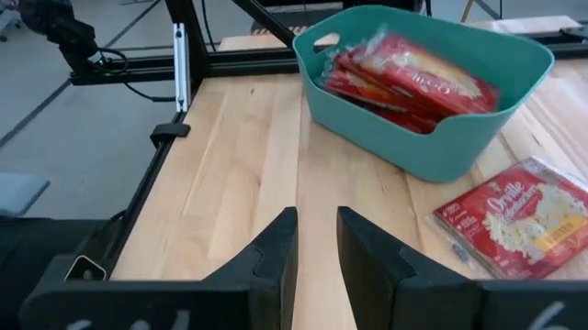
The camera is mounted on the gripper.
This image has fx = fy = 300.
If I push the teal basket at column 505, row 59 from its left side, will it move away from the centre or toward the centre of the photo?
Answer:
Away from the centre
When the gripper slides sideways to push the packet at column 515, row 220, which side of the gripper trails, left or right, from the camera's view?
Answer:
Left
